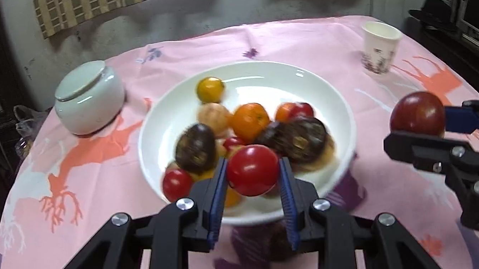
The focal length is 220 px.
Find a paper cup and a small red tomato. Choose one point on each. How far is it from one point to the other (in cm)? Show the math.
Paper cup: pixel (381, 36), depth: about 28.4 cm
Small red tomato: pixel (253, 168), depth: about 10.5 cm
Difference across the image: about 24.4 cm
Depth difference = 28.4 - 10.5 = 17.9 cm
Distance = sqrt(difference across the image^2 + depth difference^2) = sqrt(24.4^2 + 17.9^2) = 30.3 cm
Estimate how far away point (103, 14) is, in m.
0.750
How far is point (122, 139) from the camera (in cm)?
27.2
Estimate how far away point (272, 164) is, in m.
0.111
